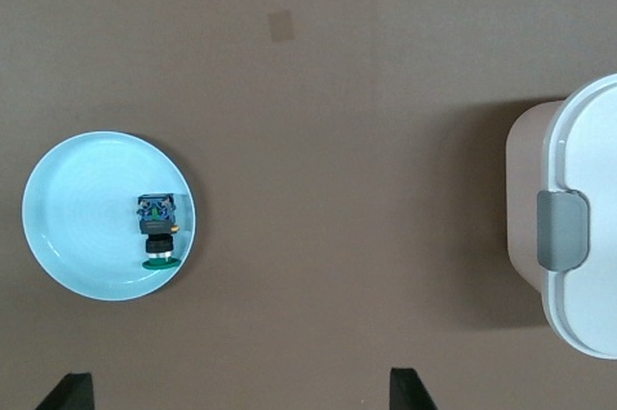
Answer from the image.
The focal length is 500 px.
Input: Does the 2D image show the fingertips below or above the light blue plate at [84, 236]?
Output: The fingertips appear below the light blue plate at [84, 236] in the 2D image.
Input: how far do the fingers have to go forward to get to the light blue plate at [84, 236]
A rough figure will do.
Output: Something like 39 centimeters.
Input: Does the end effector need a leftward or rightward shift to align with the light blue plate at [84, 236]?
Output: Looks like left.
